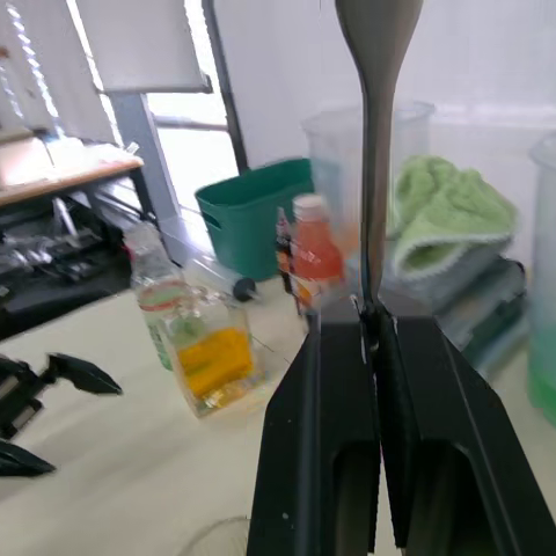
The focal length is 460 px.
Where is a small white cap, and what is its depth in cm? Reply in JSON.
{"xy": [309, 207], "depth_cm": 53.2}
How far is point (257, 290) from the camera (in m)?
0.761
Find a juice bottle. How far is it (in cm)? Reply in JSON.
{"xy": [316, 255], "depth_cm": 55.1}
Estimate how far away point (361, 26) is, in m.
0.076
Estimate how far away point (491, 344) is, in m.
0.506
